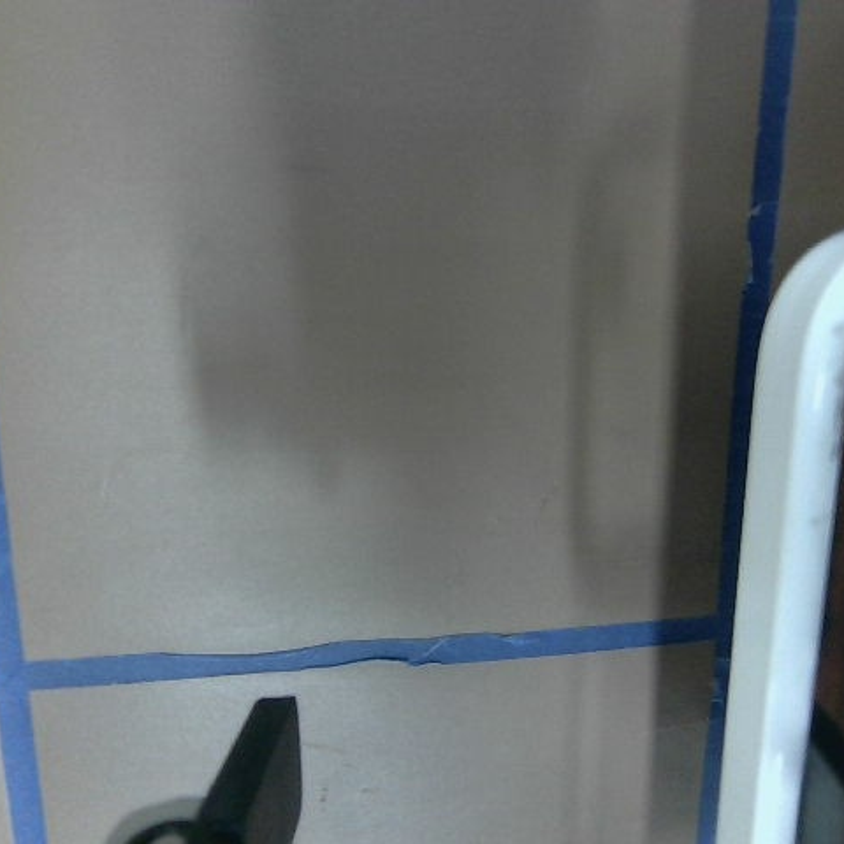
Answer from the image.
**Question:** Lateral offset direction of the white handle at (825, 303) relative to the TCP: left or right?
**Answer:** Right.

